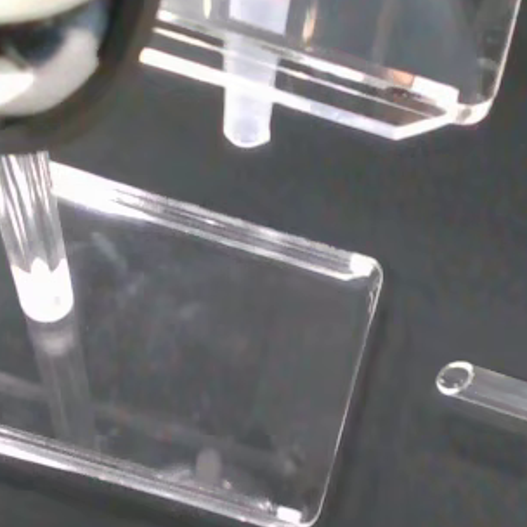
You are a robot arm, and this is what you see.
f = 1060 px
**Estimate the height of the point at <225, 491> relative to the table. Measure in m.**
0.000 m

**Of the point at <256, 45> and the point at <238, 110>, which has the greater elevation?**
the point at <256, 45>

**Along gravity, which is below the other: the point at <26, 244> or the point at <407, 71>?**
the point at <26, 244>

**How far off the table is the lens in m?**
0.305 m

